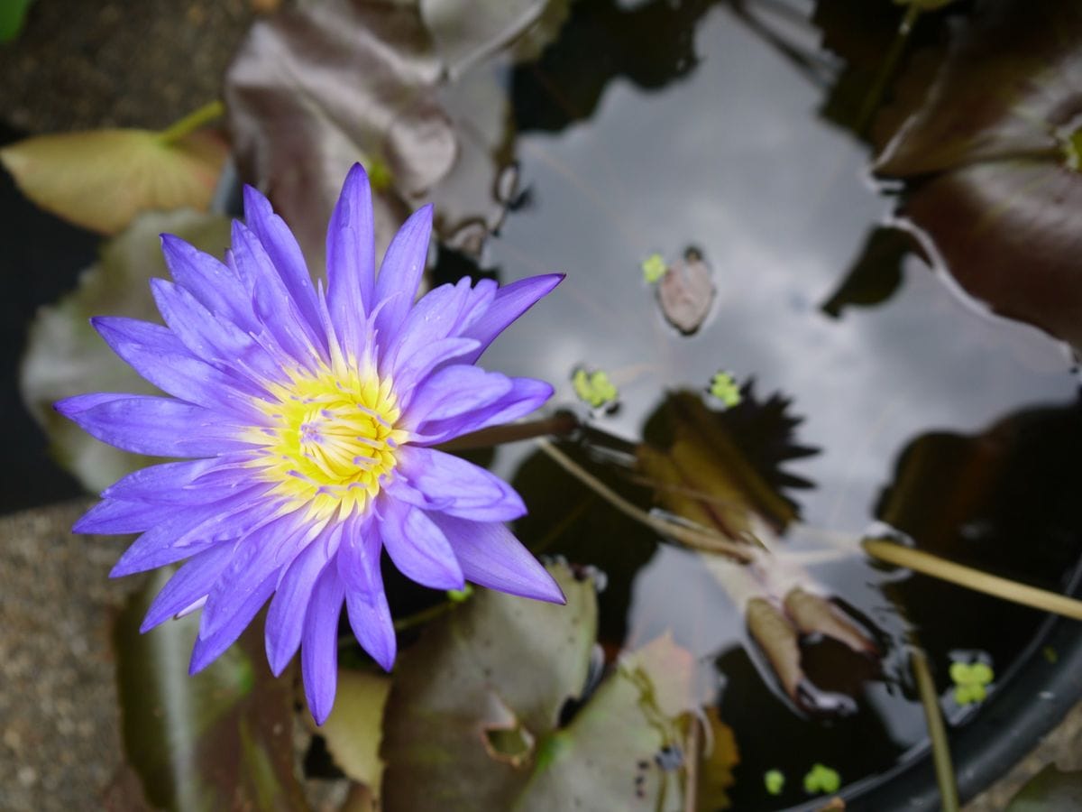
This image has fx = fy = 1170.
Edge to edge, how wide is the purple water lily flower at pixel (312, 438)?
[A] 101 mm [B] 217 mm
A

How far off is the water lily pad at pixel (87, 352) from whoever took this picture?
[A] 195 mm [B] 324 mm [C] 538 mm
B

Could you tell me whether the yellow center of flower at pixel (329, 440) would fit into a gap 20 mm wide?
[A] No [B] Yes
A

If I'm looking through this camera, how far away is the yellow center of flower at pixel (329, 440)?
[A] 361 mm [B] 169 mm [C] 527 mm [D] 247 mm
D

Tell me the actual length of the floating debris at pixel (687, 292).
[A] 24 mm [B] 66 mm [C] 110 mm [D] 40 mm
A

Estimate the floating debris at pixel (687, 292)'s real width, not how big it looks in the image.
16 mm

